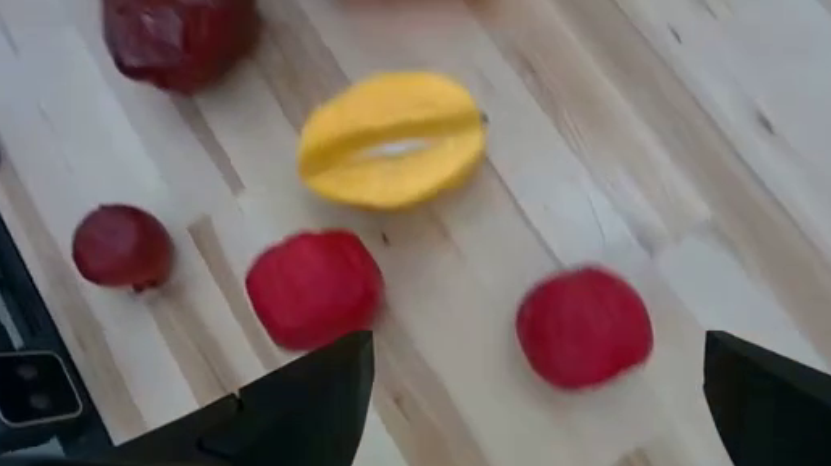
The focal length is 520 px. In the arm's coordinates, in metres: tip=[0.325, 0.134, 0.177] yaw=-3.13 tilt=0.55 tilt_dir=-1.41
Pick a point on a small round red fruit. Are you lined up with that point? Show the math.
Small round red fruit: pixel (584, 328)
Spot straight below the gripper: (540, 353)
Gap right in the image ≈ 0.021 m
Gap up in the image ≈ 0.012 m
Image right, in the arm's axes = (cos(yaw), sin(yaw)) = (cos(-3.13), sin(-3.13)) = (-1.000, -0.012)
Image up, in the arm's axes = (-sin(yaw), cos(yaw)) = (0.012, -1.000)
Move = gap right * image right + gap up * image up = 0.021 * (-1.000, -0.012) + 0.012 * (0.012, -1.000) = (-0.021, -0.012) m
New position = tip + move = (0.325, 0.134) + (-0.021, -0.012) = (0.304, 0.122) m
Distance to move = sqrt((-0.021)^2 + (-0.012)^2) = 0.024 m
Lined up (within 0.02 m)? 0.024 >= 0.02, so no
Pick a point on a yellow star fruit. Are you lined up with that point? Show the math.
Yellow star fruit: pixel (394, 137)
Spot straight below the gripper: (540, 353)
Gap right in the image ≈ -0.072 m
Gap up in the image ≈ 0.110 m
Image right, in the arm's axes = (cos(yaw), sin(yaw)) = (cos(-3.13), sin(-3.13)) = (-1.000, -0.012)
Image up, in the arm's axes = (-sin(yaw), cos(yaw)) = (0.012, -1.000)
Move = gap right * image right + gap up * image up = -0.072 * (-1.000, -0.012) + 0.110 * (0.012, -1.000) = (0.073, -0.109) m
New position = tip + move = (0.325, 0.134) + (0.073, -0.109) = (0.398, 0.025) m
Distance to move = sqrt(0.073^2 + (-0.109)^2) = 0.131 m
Lined up (within 0.02 m)? 0.131 >= 0.02, so no
